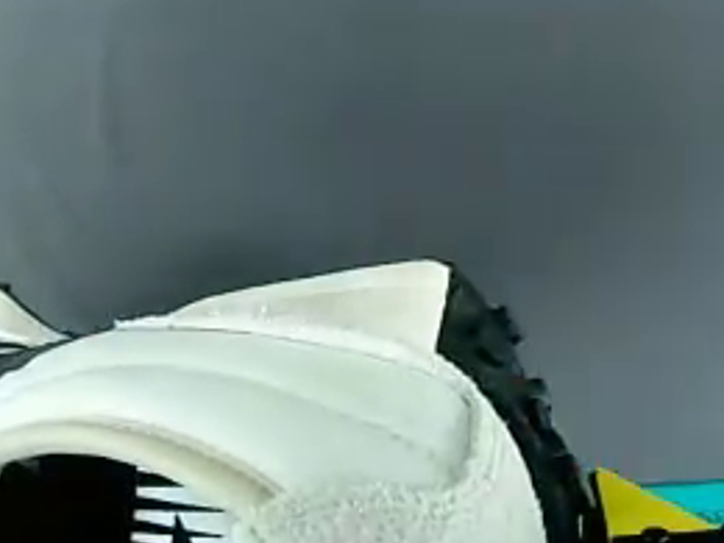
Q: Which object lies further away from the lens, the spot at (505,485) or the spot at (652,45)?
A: The spot at (652,45).
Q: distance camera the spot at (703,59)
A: 0.334 m.
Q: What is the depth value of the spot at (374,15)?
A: 0.386 m.
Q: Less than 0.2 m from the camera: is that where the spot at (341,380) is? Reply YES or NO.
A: YES.
